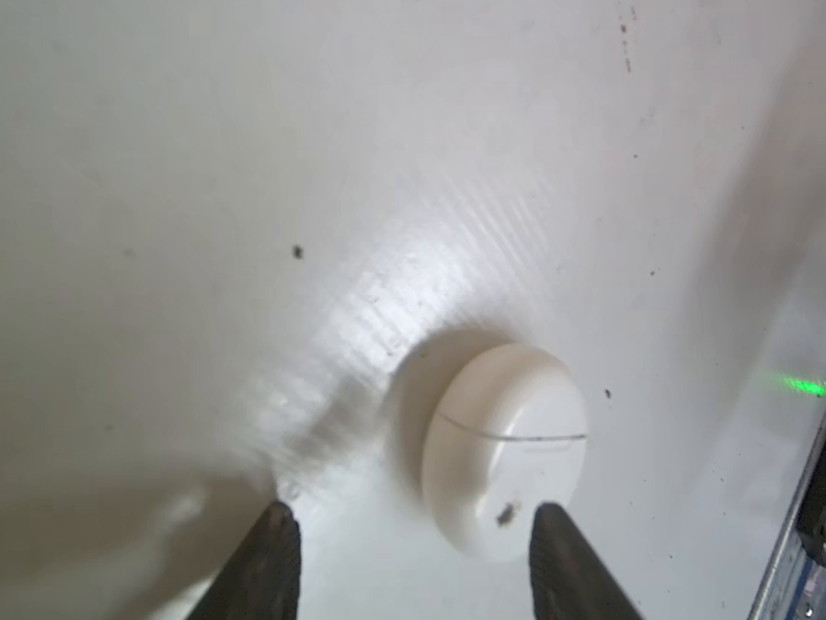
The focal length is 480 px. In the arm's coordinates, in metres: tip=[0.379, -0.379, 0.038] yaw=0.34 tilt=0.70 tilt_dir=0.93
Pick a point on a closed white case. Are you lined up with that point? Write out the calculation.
Closed white case: pixel (505, 447)
Where the gripper would land, going straight down: (360, 485)
Error right in the image ≈ 0.024 m
Error up in the image ≈ 0.011 m
Image right, in the arm's axes = (cos(yaw), sin(yaw)) = (cos(0.34), sin(0.34)) = (0.943, 0.333)
Image up, in the arm's axes = (-sin(yaw), cos(yaw)) = (-0.333, 0.943)
Move = error right × image right + error up × image up = 0.024 × (0.943, 0.333) + 0.011 × (-0.333, 0.943) = (0.019, 0.018) m
Target = tip + move = (0.379, -0.379) + (0.019, 0.018) = (0.398, -0.361) m
Distance to move = √(0.019² + 0.018²) = 0.026 m
Lined up (within 0.02 m)? 0.026 ≥ 0.02, so no
